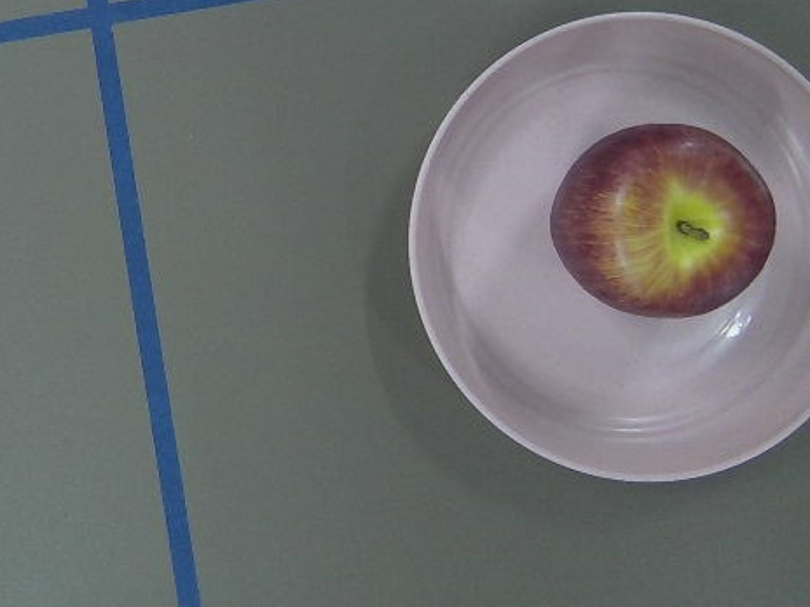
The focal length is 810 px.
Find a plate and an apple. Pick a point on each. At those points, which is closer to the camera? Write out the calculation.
Plate: pixel (611, 393), depth ≈ 36.5 cm
Apple: pixel (662, 218), depth ≈ 30.4 cm
Comparison: 30.4 < 36.5
Closer: apple
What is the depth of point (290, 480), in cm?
37.3
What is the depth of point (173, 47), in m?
0.385
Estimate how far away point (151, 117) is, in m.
0.383
